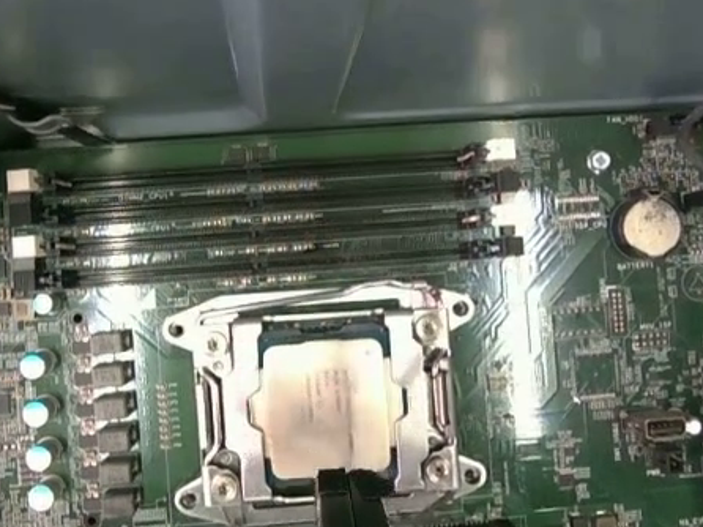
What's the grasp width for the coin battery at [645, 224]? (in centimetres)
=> approximately 2.3 centimetres
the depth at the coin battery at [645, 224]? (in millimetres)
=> approximately 208 millimetres
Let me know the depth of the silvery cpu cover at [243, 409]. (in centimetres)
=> approximately 19.9 centimetres
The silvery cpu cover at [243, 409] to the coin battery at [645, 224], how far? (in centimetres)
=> approximately 14.6 centimetres
